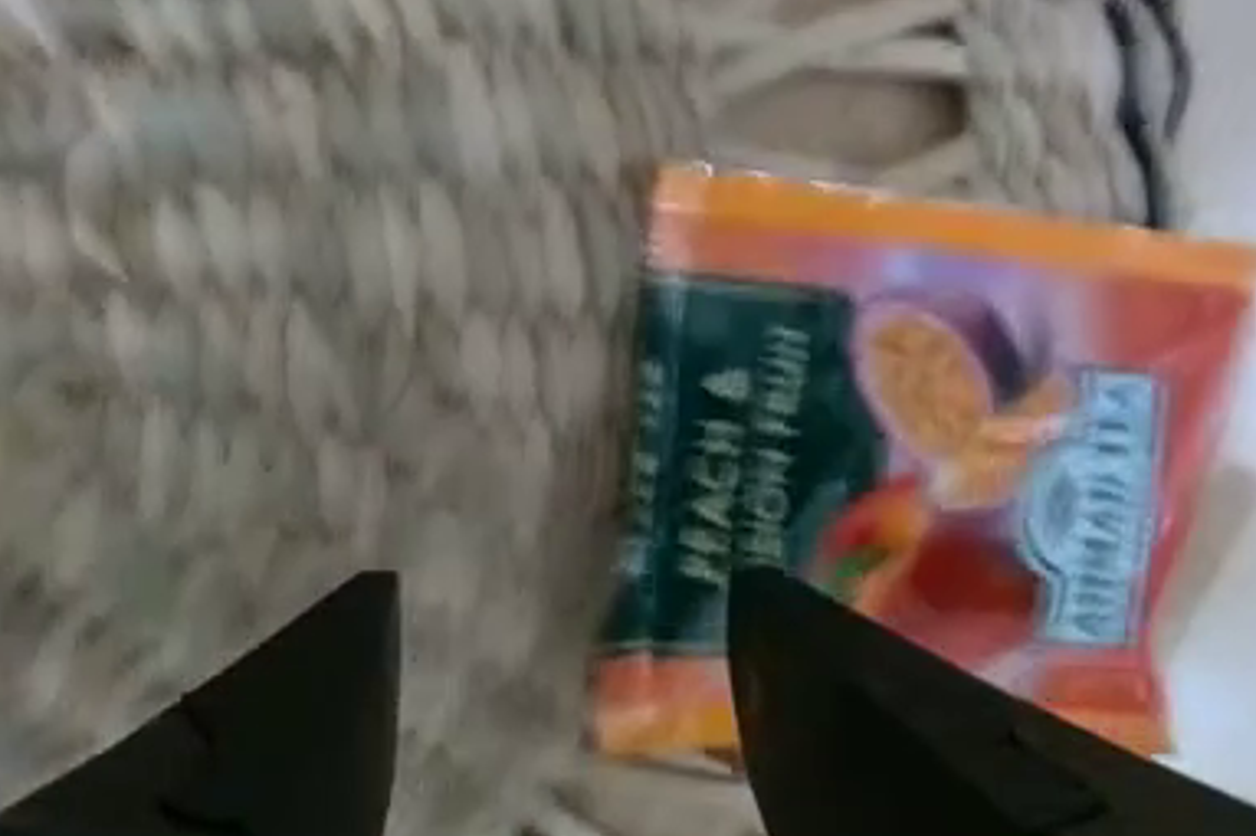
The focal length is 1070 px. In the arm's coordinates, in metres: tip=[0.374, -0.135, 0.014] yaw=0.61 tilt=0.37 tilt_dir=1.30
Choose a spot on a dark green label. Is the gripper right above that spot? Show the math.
Dark green label: at (755, 457)
Where the gripper would land: (550, 604)
Offset right in the picture ≈ 0.019 m
Offset up in the picture ≈ 0.016 m
Picture right, in the arm's axes = (cos(yaw), sin(yaw)) = (cos(0.61), sin(0.61)) = (0.820, 0.573)
Picture up, in the arm's axes = (-sin(yaw), cos(yaw)) = (-0.573, 0.820)
Move = offset right * picture right + offset up * picture up = 0.019 * (0.820, 0.573) + 0.016 * (-0.573, 0.820) = (0.006, 0.024) m
Target = tip + move = (0.374, -0.135) + (0.006, 0.024) = (0.380, -0.111) m
Length of the move = sqrt(0.006^2 + 0.024^2) = 0.025 m
Lined up (within 0.02 m)? 0.025 >= 0.02, so no
